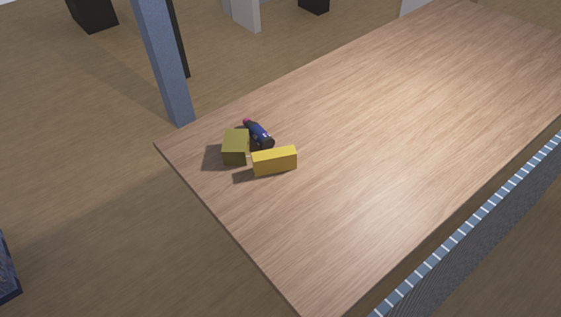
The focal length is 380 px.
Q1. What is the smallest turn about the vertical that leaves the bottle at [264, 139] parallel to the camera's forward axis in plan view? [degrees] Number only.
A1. 32

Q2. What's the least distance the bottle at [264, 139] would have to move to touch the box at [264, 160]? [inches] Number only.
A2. 2.0

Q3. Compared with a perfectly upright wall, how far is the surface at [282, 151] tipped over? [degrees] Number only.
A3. 90

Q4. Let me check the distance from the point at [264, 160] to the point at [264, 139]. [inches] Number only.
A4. 4.2

